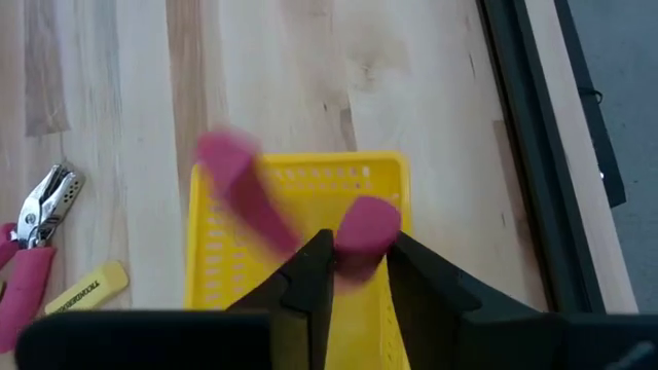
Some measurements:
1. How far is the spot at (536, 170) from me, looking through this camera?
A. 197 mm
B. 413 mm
A.
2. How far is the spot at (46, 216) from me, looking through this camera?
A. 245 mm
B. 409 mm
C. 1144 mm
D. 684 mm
A.
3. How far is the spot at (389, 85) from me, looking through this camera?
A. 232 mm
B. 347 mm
A.
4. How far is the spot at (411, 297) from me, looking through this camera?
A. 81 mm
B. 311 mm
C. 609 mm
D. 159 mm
A.
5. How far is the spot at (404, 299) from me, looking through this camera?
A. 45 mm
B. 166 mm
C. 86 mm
C.
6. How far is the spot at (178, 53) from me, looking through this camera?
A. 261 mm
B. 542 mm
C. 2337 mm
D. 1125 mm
A.
